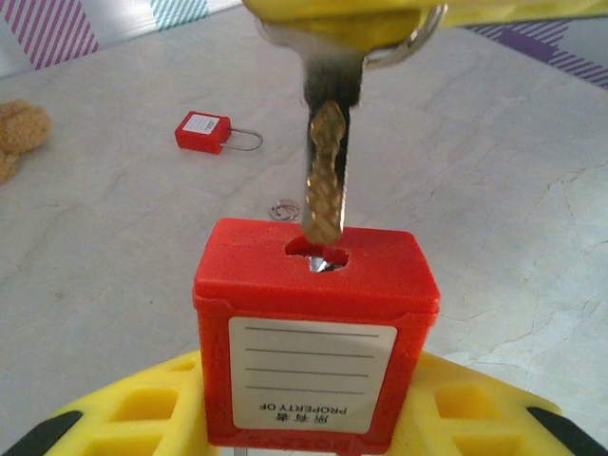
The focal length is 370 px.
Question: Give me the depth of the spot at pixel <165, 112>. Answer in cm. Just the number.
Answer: 42.3

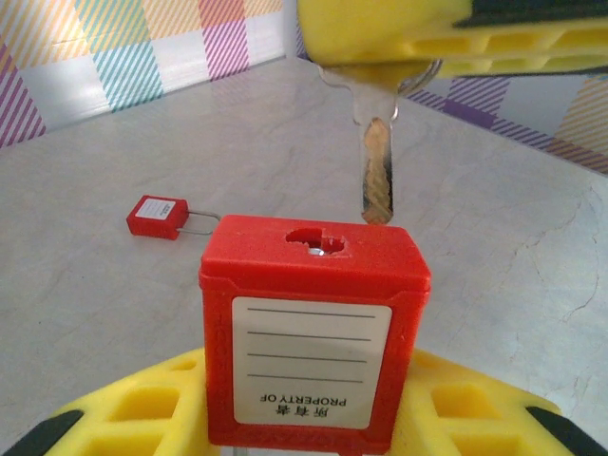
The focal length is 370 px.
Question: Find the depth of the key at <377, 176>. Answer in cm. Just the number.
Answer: 8.3

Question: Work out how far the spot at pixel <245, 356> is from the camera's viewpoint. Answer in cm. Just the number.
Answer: 6.6

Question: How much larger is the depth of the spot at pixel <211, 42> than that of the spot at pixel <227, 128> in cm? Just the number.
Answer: 9.6

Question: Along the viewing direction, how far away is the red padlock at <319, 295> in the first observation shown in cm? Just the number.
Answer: 5.8

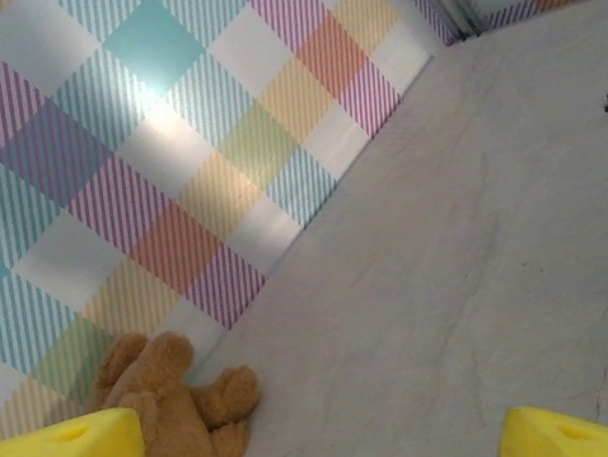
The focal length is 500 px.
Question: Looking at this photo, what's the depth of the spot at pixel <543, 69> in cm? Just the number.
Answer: 54.3

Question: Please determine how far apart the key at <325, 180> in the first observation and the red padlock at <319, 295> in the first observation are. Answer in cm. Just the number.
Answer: 1.9

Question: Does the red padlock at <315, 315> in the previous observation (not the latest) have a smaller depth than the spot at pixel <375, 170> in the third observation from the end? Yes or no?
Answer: yes

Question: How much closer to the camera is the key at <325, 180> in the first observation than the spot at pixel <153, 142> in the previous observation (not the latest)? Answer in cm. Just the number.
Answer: 41.5

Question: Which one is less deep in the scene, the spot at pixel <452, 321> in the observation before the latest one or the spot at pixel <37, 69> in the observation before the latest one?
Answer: spot at pixel <452, 321> in the observation before the latest one

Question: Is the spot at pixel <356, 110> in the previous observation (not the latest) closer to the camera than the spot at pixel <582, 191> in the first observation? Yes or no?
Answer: yes

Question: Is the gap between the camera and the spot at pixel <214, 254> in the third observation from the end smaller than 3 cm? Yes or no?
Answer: no

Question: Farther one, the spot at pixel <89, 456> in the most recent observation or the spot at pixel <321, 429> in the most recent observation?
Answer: spot at pixel <321, 429> in the most recent observation

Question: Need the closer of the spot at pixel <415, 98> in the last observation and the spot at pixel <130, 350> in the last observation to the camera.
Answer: spot at pixel <130, 350> in the last observation

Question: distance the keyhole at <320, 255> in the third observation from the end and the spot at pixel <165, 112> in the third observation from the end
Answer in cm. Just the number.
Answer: 41.1

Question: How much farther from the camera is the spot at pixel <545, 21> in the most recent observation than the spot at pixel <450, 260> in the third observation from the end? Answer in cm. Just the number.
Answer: 31.0

